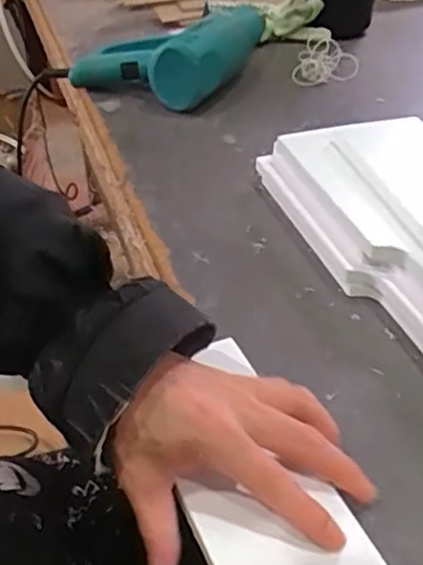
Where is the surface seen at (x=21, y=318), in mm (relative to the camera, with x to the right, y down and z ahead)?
(-104, 20, 343)

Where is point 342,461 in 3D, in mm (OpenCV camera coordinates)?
(71, 97, 343)

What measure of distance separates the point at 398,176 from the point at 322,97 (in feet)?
1.055

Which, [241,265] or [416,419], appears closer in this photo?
[416,419]

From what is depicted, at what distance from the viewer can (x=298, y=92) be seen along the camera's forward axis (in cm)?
83.4

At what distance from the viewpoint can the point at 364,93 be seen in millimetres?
807

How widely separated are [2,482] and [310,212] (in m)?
0.336

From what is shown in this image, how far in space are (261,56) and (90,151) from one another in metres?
0.301

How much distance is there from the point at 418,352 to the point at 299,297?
0.332 feet

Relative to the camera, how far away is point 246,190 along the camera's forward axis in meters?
0.628

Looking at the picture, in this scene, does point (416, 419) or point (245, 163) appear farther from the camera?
point (245, 163)

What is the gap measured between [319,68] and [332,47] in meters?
0.037

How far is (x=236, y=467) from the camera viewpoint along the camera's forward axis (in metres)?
0.319

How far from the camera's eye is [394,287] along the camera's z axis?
47.9cm

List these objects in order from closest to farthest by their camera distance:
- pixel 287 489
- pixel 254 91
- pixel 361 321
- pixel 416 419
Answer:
pixel 287 489, pixel 416 419, pixel 361 321, pixel 254 91

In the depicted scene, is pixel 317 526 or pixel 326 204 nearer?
pixel 317 526

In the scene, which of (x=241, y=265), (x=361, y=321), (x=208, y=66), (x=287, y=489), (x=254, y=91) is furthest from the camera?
(x=254, y=91)

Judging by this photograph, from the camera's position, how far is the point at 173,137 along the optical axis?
72.2cm

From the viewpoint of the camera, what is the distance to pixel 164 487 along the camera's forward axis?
1.083ft

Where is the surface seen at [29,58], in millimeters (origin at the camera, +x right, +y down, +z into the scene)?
(-448, -547, 1592)

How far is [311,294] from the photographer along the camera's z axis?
0.512 metres

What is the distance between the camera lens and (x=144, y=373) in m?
0.318

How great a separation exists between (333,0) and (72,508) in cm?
77.5
